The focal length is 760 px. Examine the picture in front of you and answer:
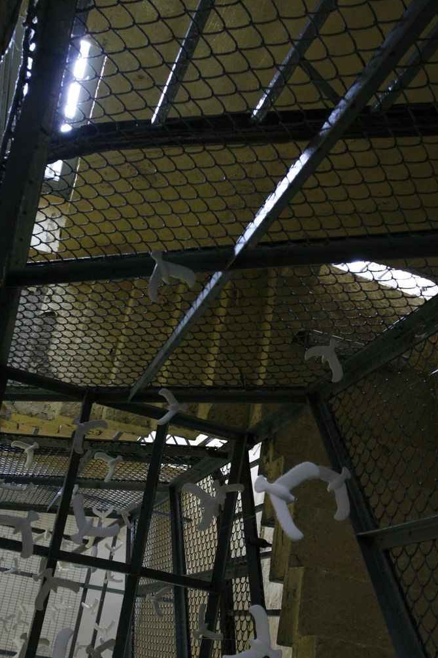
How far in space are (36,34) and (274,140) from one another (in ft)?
2.52

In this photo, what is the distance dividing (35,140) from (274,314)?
4.81 ft

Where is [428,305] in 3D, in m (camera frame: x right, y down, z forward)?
(0.78, -0.08, 2.79)

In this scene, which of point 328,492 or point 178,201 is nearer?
point 178,201

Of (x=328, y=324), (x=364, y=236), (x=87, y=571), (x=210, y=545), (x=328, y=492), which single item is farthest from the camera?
(x=87, y=571)

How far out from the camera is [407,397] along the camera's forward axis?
150 inches

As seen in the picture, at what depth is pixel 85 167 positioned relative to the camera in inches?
105

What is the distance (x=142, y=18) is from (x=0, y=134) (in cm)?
101

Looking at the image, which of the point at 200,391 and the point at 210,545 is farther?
the point at 210,545

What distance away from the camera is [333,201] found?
276 centimetres

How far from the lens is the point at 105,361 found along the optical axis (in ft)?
13.1

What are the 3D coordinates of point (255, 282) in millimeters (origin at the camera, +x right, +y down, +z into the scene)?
(165, -205, 3363)

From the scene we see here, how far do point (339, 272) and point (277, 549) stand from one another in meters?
1.50

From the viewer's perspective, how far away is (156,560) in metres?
6.24

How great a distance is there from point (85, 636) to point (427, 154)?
11.6m

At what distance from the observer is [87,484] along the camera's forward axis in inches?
235

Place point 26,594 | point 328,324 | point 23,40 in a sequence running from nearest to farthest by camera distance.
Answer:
point 23,40 → point 328,324 → point 26,594

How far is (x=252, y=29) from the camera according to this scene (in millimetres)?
2422

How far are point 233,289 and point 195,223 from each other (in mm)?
345

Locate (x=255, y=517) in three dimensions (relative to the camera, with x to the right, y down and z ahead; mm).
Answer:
(205, 1060, 4207)

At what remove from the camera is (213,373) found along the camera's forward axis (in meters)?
3.88

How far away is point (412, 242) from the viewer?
2.53m

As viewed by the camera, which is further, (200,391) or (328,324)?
(200,391)
